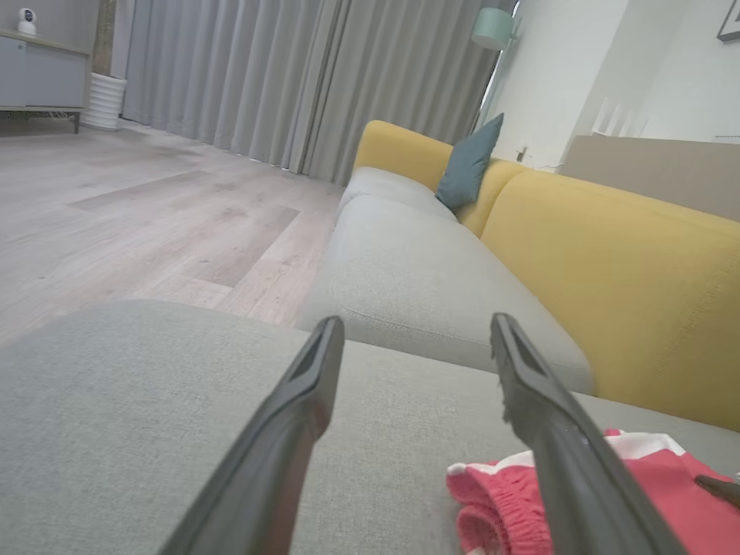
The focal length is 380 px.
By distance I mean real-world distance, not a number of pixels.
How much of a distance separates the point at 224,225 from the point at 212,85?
2.265 m

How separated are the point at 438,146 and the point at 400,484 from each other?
2723 mm

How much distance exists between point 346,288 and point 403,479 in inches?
16.72

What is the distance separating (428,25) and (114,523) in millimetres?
3850

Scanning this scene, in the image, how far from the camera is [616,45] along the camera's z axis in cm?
155.8

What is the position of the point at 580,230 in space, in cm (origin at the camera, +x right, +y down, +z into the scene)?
(54.6, -12.5, 93.0)

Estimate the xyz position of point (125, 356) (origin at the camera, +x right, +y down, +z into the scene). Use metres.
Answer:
(-0.210, 0.069, 0.343)

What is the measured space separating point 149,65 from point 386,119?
79.31 inches

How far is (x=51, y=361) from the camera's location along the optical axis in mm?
322

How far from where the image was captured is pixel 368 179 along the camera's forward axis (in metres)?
2.026

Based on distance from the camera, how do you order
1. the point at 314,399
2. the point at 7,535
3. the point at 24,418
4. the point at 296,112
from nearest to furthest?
the point at 314,399 < the point at 7,535 < the point at 24,418 < the point at 296,112

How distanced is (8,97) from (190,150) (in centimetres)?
120.1

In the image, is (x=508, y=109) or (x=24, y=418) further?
(x=508, y=109)

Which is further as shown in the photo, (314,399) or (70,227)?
(70,227)

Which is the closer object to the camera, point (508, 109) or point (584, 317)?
point (584, 317)

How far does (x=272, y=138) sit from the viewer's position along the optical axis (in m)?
3.545

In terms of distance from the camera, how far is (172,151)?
290.4 cm

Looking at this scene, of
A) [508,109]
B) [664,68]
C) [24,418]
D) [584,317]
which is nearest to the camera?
[24,418]

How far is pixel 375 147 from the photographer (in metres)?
2.797

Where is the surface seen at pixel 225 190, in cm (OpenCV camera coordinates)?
(-83.7, -50.6, 233.3)

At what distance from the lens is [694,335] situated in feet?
1.878

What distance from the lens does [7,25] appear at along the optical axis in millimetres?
2173

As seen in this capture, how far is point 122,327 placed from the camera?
38.6 cm
